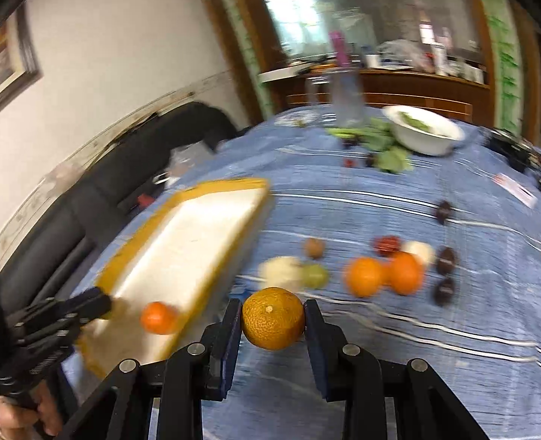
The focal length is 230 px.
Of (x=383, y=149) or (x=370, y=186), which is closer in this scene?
(x=370, y=186)

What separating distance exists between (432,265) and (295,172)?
0.838ft

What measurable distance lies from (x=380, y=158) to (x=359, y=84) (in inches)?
7.30

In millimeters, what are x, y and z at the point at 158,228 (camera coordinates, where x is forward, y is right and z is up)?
(356, -188, -11)

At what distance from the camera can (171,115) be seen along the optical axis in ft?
3.773

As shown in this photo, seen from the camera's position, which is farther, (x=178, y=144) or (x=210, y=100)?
(x=210, y=100)

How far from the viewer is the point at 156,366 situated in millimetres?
62

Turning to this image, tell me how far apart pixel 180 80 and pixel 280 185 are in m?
1.424

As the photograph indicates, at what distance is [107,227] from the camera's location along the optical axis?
33.49 inches

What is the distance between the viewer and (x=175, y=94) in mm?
1273

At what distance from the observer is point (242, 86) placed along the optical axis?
4.570ft

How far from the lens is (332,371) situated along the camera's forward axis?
0.061m

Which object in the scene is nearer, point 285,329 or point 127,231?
point 285,329

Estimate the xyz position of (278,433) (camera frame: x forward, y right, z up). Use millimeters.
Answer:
(110, 6, -147)

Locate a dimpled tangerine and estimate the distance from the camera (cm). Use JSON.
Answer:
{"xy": [273, 318], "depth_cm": 9.7}

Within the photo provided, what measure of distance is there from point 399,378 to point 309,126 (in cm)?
57.0

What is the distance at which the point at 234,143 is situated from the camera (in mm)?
584

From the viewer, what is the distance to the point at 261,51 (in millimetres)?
1113
